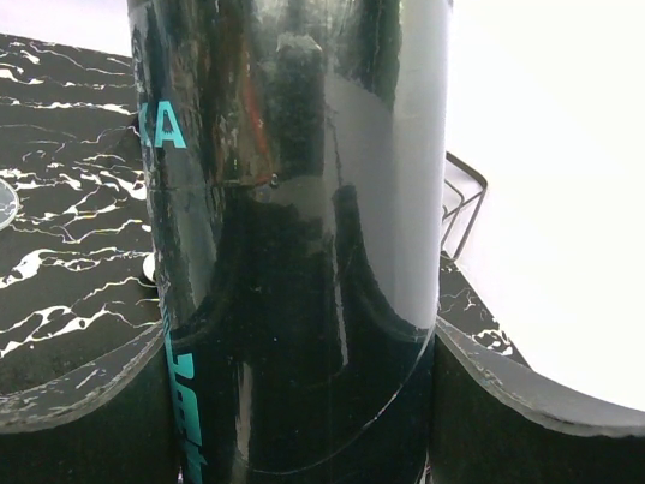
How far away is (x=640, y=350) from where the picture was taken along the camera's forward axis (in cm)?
51.7

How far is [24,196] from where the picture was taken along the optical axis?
39.5 cm

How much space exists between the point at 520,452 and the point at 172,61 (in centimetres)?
8.7

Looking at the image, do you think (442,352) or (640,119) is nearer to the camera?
(442,352)

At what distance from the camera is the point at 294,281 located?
0.284 ft

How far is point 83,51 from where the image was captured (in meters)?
0.569

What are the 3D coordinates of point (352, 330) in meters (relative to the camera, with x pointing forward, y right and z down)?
(0.091, 0.006, 0.017)

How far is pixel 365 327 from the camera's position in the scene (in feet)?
0.303

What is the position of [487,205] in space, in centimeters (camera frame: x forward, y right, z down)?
(64.2, 22.2, -4.8)

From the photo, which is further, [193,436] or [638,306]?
[638,306]

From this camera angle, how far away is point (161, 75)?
0.083m

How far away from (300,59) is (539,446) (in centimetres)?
7.1

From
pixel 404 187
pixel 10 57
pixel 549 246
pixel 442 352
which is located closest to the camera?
pixel 404 187

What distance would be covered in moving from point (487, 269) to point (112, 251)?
0.478 metres

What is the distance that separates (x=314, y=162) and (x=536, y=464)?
6.0 centimetres

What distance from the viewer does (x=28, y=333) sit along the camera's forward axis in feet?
1.060

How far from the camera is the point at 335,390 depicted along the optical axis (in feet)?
0.304

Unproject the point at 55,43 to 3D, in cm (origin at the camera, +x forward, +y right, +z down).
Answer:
(55.2, -31.5, -23.4)

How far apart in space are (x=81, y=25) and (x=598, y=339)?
733 mm

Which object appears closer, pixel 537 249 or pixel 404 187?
pixel 404 187

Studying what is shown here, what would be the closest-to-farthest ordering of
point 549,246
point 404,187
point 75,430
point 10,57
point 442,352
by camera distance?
point 75,430 < point 404,187 < point 442,352 < point 10,57 < point 549,246

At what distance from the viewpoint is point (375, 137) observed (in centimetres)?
8.5

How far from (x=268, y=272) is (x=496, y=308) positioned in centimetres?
61.5
